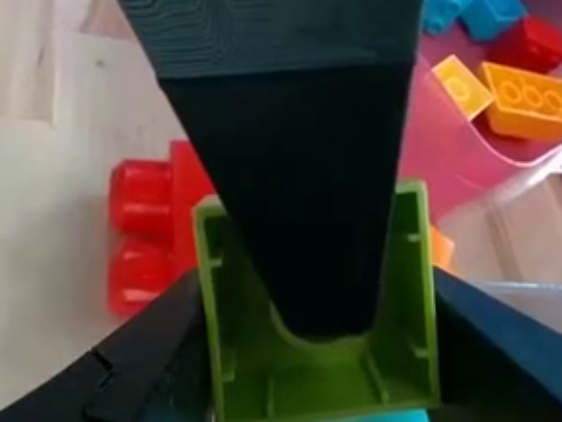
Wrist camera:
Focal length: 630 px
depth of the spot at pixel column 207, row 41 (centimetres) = 6.6
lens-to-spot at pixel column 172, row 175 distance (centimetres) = 22.0
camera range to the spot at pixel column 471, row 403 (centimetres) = 8.3
